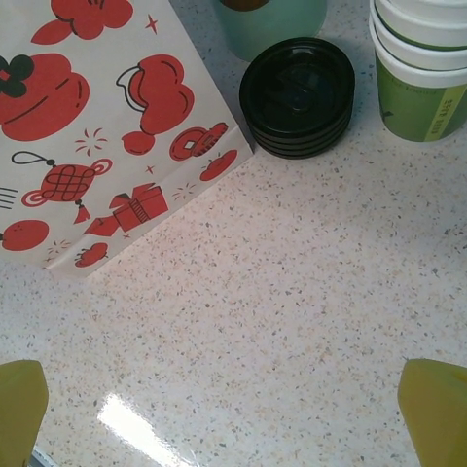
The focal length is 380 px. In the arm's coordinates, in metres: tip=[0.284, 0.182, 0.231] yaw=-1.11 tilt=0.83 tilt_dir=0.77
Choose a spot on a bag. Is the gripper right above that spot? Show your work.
Bag: at (65, 122)
Spot straight below the gripper: (312, 369)
Gap right in the picture ≈ -0.112 m
Gap up in the picture ≈ 0.137 m
Picture right, in the arm's axes = (cos(yaw), sin(yaw)) = (cos(-1.11), sin(-1.11)) = (0.445, -0.896)
Picture up, in the arm's axes = (-sin(yaw), cos(yaw)) = (0.896, 0.445)
Move = gap right × picture right + gap up × picture up = -0.112 × (0.445, -0.896) + 0.137 × (0.896, 0.445) = (0.073, 0.161) m
New position = tip + move = (0.284, 0.182) + (0.073, 0.161) = (0.357, 0.343) m
Length of the move = √(0.073² + 0.161²) = 0.177 m
Lined up (within 0.02 m)? 0.177 ≥ 0.02, so no
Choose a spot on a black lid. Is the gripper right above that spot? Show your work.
Black lid: at (297, 88)
Spot straight below the gripper: (312, 369)
Gap right in the picture ≈ 0.012 m, ignoring height (the point only appears left of the landing spot because of the viewpoint)
Gap up in the picture ≈ 0.222 m
Picture right, in the arm's axes = (cos(yaw), sin(yaw)) = (cos(-1.11), sin(-1.11)) = (0.445, -0.896)
Picture up, in the arm's axes = (-sin(yaw), cos(yaw)) = (0.896, 0.445)
Move = gap right × picture right + gap up × picture up = 0.012 × (0.445, -0.896) + 0.222 × (0.896, 0.445) = (0.204, 0.088) m
New position = tip + move = (0.284, 0.182) + (0.204, 0.088) = (0.488, 0.270) m
Length of the move = √(0.204² + 0.088²) = 0.222 m
Lined up (within 0.02 m)? 0.222 ≥ 0.02, so no
